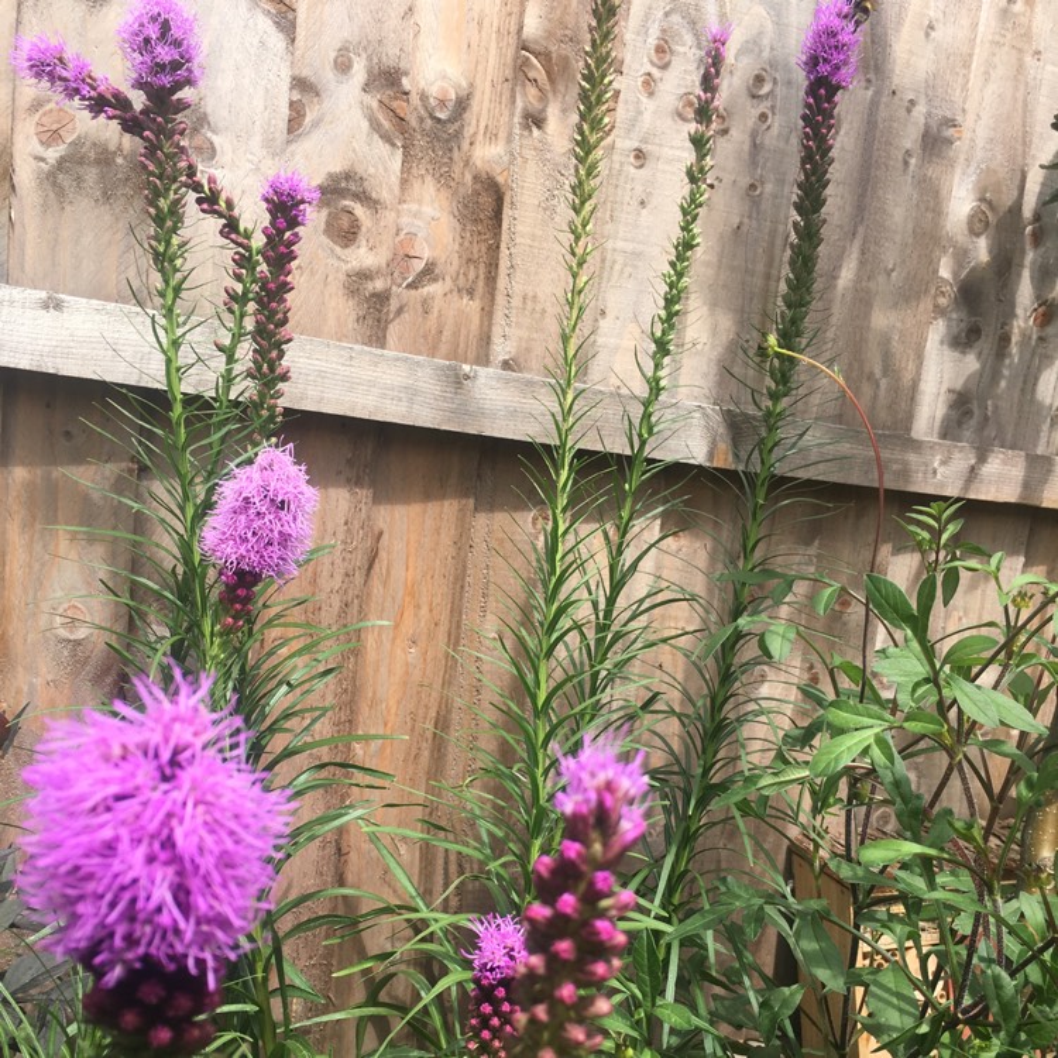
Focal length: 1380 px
### Estimate the physical length of the magenta flower cluster at pixel column 275, row 294 from the picture. No need to be exact.
approximately 13 centimetres

### depth from camera for the magenta flower cluster at pixel column 275, row 294
No need to be exact.
approximately 69 centimetres

